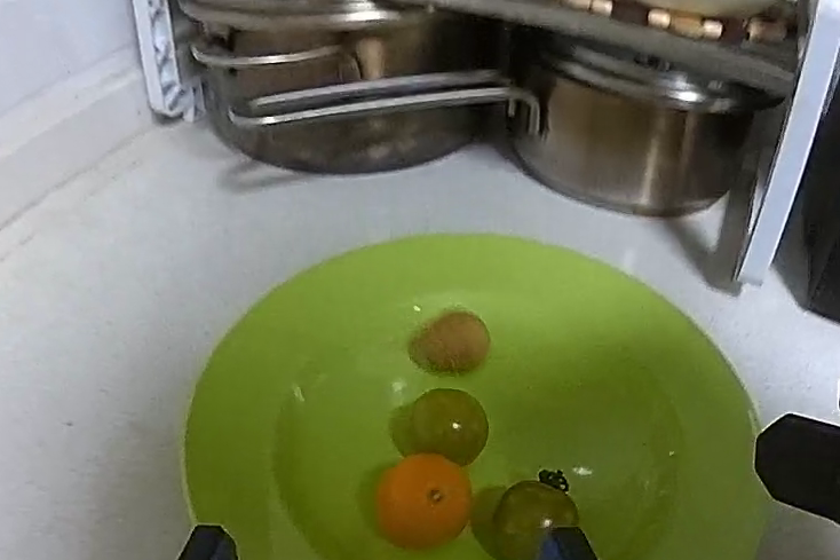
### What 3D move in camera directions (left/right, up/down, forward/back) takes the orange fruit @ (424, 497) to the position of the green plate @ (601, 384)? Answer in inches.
right 3, up 1, forward 2

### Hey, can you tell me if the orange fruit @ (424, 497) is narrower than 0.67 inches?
No

